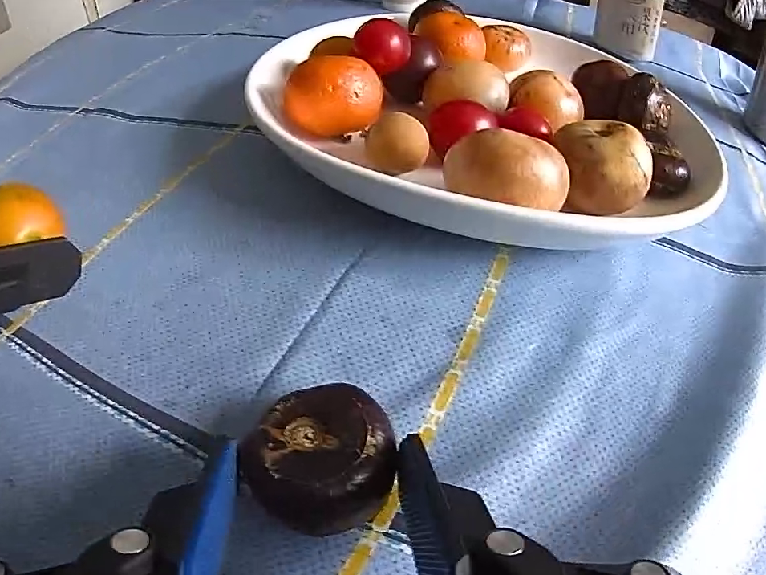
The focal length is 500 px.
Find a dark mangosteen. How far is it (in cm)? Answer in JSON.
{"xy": [320, 456], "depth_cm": 11.3}
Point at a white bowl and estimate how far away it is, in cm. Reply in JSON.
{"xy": [476, 227], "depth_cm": 15.7}
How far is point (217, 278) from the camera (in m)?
0.18
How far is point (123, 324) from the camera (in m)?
0.17
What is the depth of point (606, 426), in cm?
13.4
